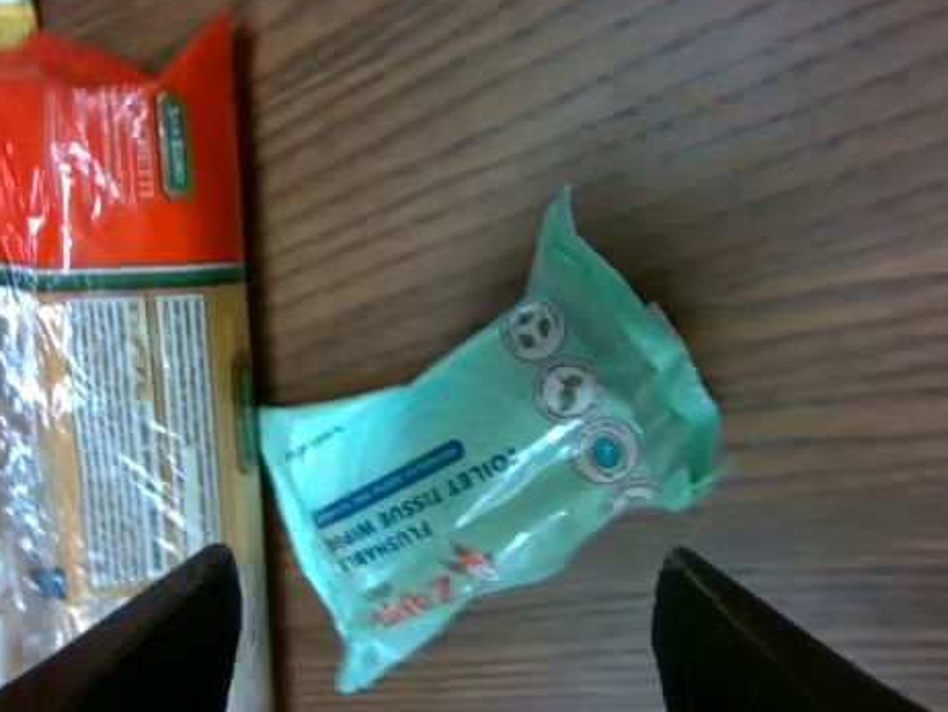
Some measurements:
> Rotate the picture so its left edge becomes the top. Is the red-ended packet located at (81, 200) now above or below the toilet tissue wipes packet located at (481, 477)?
above
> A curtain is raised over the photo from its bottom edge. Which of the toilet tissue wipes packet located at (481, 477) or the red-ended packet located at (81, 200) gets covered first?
the toilet tissue wipes packet
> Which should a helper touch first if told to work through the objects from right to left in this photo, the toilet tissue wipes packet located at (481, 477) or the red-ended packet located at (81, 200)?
the toilet tissue wipes packet
